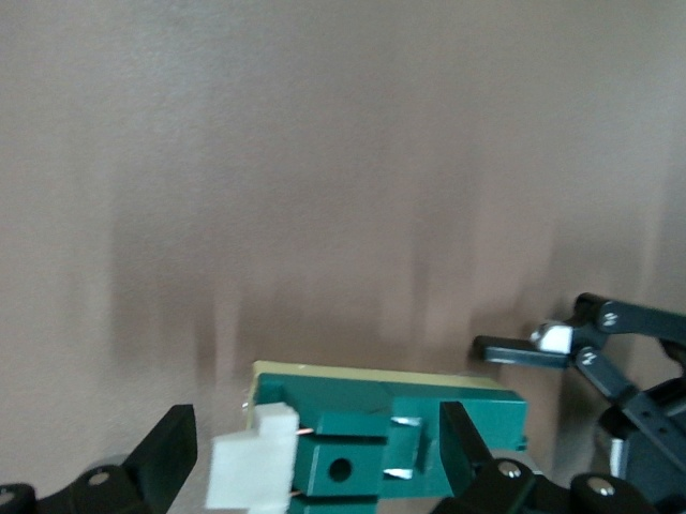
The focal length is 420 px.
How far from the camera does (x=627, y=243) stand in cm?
23.2

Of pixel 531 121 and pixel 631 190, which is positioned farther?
pixel 631 190

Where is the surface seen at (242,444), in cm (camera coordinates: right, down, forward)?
(-3.2, 5.8, 12.9)

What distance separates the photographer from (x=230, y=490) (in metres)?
0.129

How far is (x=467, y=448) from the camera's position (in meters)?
0.116

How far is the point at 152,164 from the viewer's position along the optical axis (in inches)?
6.36

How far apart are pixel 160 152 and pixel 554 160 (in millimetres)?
188

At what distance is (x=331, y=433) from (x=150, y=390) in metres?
0.080

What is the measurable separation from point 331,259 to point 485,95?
10.9 centimetres

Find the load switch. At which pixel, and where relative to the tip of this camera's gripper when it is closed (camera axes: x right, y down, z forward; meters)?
[386,412], offset (0.025, -0.005, -0.017)

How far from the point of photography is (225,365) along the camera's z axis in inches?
6.90

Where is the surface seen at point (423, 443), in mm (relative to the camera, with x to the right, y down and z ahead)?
(31, 74, 165)

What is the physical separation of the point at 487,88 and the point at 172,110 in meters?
0.144

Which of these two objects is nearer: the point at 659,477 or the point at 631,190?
the point at 659,477

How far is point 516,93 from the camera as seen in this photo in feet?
0.669

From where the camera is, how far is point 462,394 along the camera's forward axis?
17.8cm

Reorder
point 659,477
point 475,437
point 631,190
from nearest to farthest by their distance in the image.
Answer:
point 475,437 < point 659,477 < point 631,190

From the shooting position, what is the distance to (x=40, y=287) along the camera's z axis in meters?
0.154

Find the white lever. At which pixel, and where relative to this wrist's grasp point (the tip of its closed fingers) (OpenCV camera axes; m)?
[252, 470], offset (-0.019, 0.007, -0.033)
